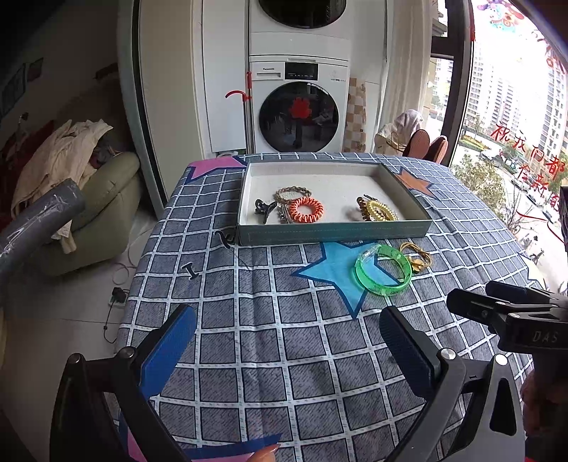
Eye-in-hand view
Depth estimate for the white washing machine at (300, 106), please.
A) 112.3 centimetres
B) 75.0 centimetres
A) 112.3 centimetres
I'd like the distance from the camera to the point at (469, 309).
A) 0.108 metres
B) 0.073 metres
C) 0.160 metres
A) 0.108 metres
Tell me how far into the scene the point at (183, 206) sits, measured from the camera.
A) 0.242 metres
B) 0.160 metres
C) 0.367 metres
C) 0.367 metres
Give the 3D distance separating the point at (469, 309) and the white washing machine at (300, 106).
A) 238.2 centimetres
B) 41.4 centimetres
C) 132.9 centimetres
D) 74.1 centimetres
C) 132.9 centimetres
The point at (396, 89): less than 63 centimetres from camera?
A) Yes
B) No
B) No
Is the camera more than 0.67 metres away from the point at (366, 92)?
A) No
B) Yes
B) Yes
